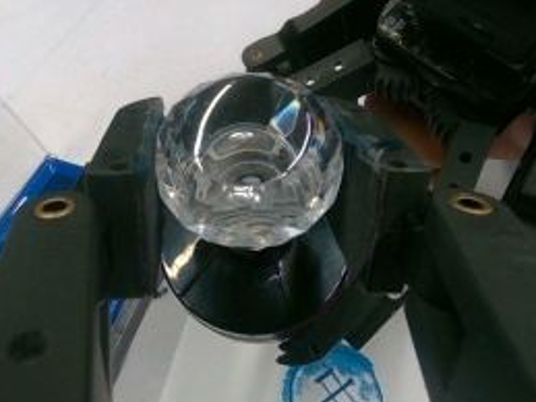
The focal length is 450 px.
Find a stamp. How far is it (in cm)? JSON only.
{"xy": [332, 388], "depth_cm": 19.5}
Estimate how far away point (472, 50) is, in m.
0.132
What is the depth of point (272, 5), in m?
0.396
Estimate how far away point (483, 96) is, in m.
0.128
